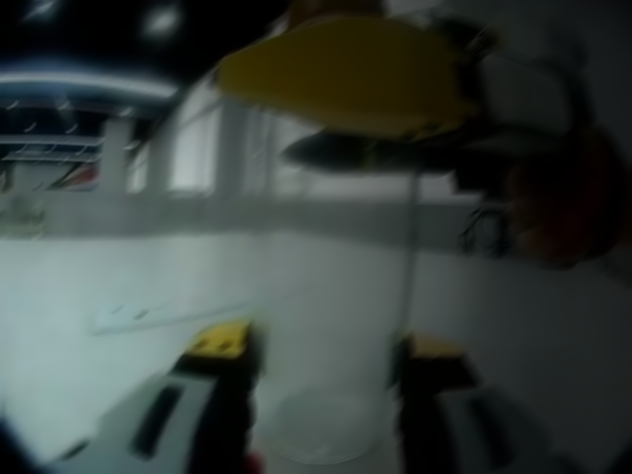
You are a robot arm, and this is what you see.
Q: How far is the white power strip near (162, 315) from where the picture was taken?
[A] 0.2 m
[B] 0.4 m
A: [A]
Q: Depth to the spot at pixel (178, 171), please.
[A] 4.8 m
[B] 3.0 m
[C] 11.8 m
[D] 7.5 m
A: [B]
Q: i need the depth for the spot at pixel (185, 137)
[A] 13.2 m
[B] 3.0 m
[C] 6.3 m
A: [B]
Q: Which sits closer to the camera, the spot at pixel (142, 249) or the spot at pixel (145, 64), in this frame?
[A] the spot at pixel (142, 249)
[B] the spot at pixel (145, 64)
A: [A]
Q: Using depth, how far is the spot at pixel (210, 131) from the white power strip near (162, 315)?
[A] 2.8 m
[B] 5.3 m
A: [A]
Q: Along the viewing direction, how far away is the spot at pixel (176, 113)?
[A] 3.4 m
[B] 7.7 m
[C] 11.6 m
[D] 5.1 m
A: [A]
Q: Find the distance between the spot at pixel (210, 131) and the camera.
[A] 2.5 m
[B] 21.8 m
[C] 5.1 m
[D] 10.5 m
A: [A]
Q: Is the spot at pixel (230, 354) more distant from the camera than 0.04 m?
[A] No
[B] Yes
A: [B]
